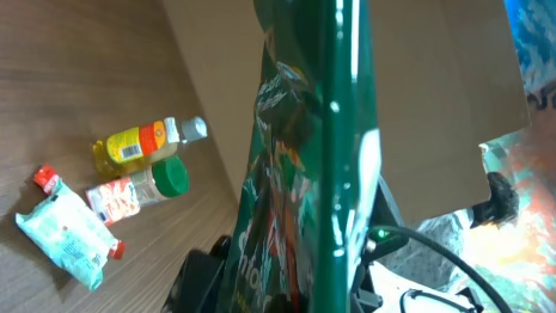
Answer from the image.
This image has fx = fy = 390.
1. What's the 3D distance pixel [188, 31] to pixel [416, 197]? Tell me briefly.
Best guess: 74.9 centimetres.
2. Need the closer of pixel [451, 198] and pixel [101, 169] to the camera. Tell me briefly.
It looks like pixel [101, 169] is nearer.
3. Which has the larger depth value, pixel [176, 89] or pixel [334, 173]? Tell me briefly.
It's pixel [176, 89].
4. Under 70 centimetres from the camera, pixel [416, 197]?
No.
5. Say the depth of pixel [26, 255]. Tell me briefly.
Looks like 42.7 centimetres.
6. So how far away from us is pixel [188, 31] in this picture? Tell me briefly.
It's about 105.1 centimetres away.
